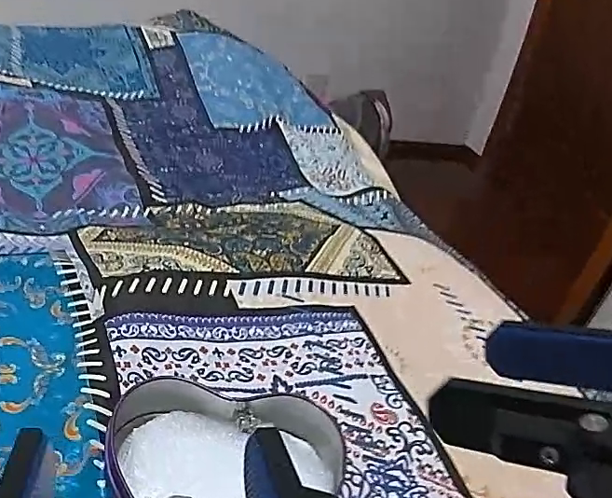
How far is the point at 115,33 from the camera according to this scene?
79.4cm

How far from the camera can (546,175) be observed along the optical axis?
1989 mm

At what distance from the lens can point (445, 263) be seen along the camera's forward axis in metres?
0.50

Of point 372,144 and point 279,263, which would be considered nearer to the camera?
point 279,263

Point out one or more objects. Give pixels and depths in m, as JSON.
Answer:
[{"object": "tin", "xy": [323, 440], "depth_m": 0.241}]

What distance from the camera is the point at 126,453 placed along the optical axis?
0.21 meters

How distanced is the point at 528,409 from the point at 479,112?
7.700 ft

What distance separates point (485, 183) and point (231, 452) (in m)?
2.22

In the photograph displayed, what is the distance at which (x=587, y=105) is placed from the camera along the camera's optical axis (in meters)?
1.80

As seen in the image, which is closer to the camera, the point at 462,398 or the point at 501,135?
the point at 462,398

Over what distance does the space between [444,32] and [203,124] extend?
155.2 cm

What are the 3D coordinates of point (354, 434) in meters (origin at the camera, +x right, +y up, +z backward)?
(0.029, -0.097, -0.297)

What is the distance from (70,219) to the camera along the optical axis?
0.45 meters

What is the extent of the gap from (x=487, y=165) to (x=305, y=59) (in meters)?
0.94

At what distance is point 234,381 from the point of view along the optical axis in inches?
11.72

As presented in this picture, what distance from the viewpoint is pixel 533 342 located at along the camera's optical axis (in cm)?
17.5

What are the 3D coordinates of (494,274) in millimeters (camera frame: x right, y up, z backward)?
(610, -70, -1772)

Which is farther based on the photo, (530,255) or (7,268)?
(530,255)
